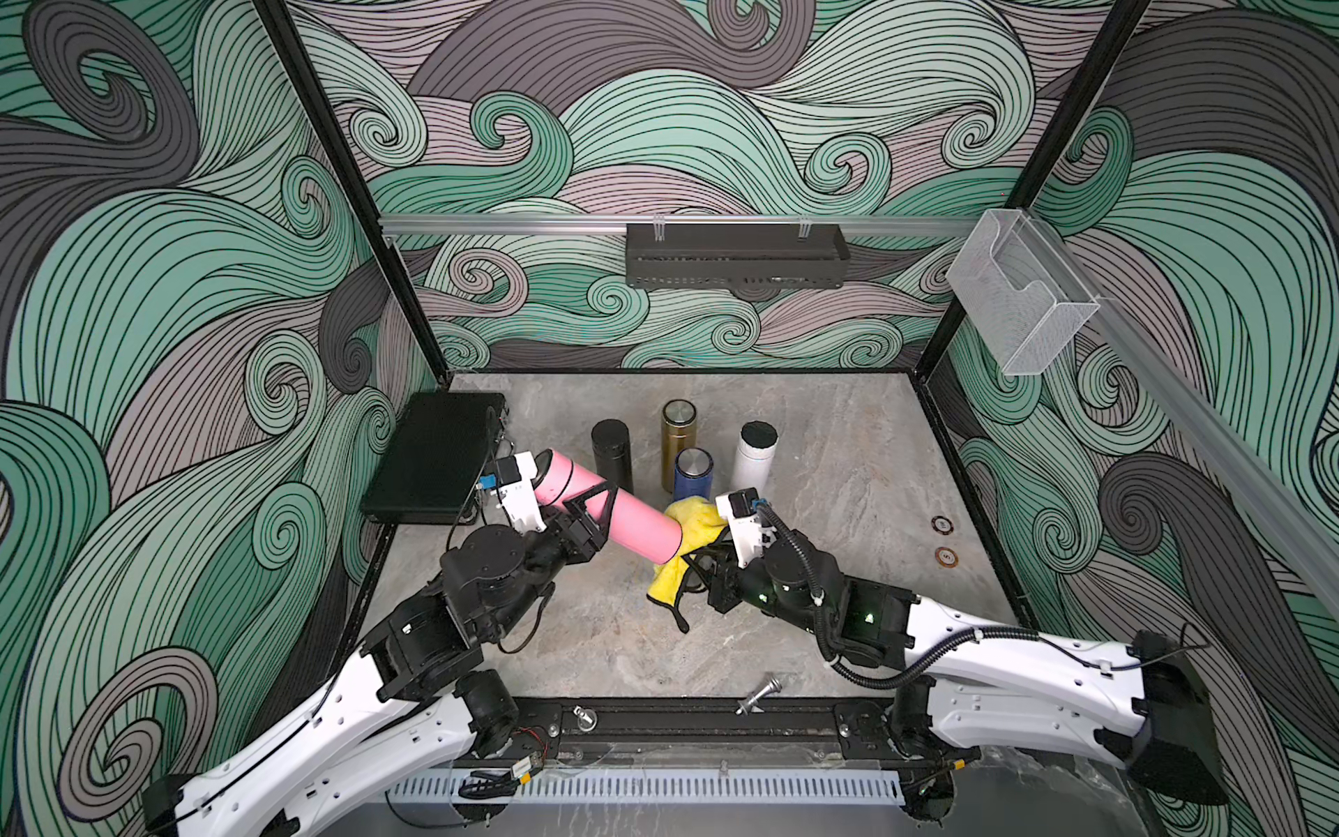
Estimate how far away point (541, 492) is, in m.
0.572
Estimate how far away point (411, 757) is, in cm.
57.2
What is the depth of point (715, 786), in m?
0.710
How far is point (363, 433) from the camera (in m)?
0.968
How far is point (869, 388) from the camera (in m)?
1.210
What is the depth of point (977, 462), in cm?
108.0
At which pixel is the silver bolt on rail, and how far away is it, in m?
(752, 703), 0.765 m
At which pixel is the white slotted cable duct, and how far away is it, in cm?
(376, 787), 55.0 cm
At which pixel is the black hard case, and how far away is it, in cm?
(421, 428), 105.3 cm
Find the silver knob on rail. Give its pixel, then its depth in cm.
(587, 721), 72.5 cm
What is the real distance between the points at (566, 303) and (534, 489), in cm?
66.4
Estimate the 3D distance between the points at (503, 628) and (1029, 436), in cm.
96.0
